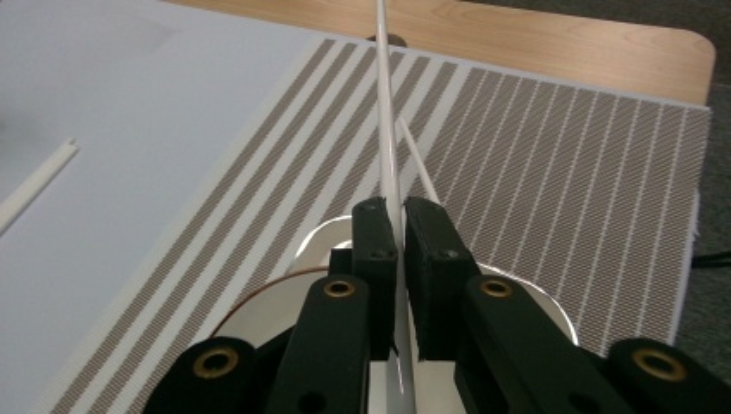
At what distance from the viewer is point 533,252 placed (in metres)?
0.212

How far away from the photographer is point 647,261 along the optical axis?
19.8 cm

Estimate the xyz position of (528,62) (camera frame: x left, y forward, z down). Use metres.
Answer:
(-0.136, 0.307, -0.119)

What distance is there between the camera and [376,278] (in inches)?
3.07

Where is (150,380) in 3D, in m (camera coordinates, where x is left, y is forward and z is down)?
(0.126, 0.220, 0.102)

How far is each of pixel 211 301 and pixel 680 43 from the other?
15.39 inches

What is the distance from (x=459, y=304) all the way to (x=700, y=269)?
103.5 cm

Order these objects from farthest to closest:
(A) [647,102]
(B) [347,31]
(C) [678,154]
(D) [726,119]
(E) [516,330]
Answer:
(D) [726,119] → (B) [347,31] → (A) [647,102] → (C) [678,154] → (E) [516,330]

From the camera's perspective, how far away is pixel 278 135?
0.962 feet

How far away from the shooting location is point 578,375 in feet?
0.170

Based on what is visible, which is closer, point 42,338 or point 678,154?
point 678,154

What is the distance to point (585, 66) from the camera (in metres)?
0.294

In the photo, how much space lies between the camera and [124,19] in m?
0.426

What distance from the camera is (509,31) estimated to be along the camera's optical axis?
328 millimetres

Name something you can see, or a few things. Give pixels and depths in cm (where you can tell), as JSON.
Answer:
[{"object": "brown-and-white striped placemat", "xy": [559, 147], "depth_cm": 24.1}, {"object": "thin white chopstick", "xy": [390, 130]}]

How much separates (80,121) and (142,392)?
0.272 metres

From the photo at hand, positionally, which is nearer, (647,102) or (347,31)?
(647,102)

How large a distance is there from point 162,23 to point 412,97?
0.308 metres
